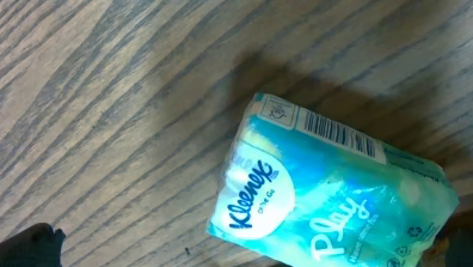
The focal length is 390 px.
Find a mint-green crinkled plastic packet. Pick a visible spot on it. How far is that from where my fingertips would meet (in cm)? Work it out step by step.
Where the fingertips would meet: pixel (262, 246), depth ≈ 9.5 cm
Mint-green crinkled plastic packet: pixel (333, 202), depth ≈ 12.7 cm
Forward = object depth - fingertip depth = 12.7 - 9.5 = 3.2 cm
Right of the fingertips ≈ 2.3 cm
Down from the fingertips ≈ -0.2 cm
Total distance = √(forward² + right² + down²) = √(3.2² + 2.3² + (-0.2)²) = 3.9 cm
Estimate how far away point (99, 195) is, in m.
0.178
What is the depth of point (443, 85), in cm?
13.5
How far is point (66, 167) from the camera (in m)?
0.175
